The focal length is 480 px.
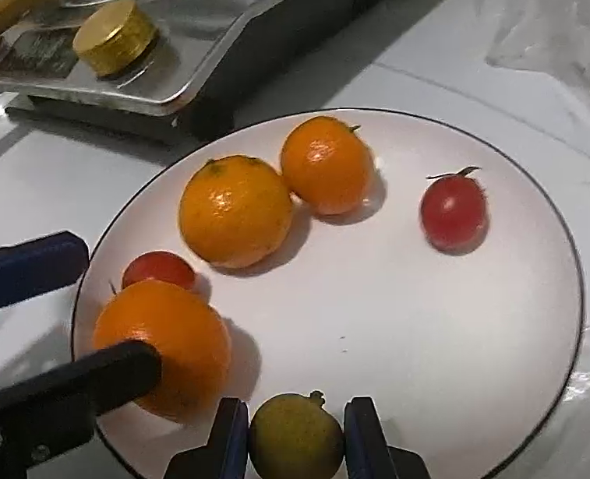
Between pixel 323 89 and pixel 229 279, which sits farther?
pixel 323 89

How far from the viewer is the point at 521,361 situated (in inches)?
5.27

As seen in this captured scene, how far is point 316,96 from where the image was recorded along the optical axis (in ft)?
0.949

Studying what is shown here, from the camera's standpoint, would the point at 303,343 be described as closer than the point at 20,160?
Yes

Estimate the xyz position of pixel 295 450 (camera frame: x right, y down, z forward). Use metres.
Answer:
(0.000, 0.050, 0.105)

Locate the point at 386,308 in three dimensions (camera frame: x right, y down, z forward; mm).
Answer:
(33, 24, 170)

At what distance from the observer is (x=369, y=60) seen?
0.314 m

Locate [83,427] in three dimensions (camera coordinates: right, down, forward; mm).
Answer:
(-48, 42, 96)

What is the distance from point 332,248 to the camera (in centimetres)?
19.2

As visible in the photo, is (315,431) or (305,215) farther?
(305,215)

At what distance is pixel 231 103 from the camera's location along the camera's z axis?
272 mm

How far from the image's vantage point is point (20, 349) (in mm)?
194

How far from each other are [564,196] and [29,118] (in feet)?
1.348

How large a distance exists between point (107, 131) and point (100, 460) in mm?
229

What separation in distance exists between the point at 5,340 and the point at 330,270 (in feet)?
0.525

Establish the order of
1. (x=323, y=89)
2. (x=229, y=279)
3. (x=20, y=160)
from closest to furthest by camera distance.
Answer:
(x=229, y=279), (x=323, y=89), (x=20, y=160)

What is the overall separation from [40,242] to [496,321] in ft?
0.497

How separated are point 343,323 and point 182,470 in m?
0.092

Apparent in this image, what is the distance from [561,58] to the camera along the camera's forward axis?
0.867 feet

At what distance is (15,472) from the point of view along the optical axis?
8.1 centimetres

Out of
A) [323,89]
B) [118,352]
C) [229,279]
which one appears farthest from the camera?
[323,89]

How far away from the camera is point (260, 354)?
165mm

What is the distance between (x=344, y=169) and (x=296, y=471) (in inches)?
4.46
